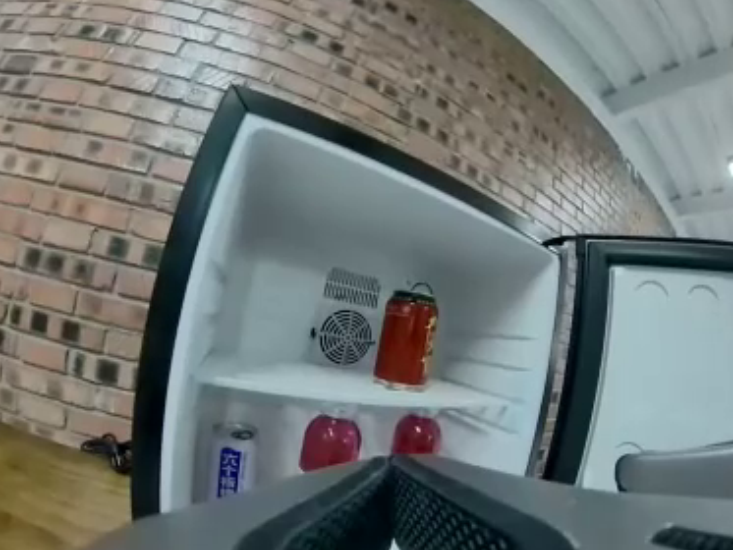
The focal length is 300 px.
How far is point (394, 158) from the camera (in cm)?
24.2
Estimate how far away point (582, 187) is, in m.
1.20
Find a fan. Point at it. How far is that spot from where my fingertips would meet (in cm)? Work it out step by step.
Where the fingertips would meet: pixel (400, 442), depth ≈ 11.0 cm
Fan: pixel (346, 330), depth ≈ 43.9 cm
Forward = object depth - fingertip depth = 43.9 - 11.0 = 32.9 cm
Right of the fingertips ≈ -5.8 cm
Down from the fingertips ≈ -1.7 cm
Straight-line distance = √(forward² + right² + down²) = √(32.9² + (-5.8)² + (-1.7)²) = 33.5 cm
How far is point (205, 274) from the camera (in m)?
0.18
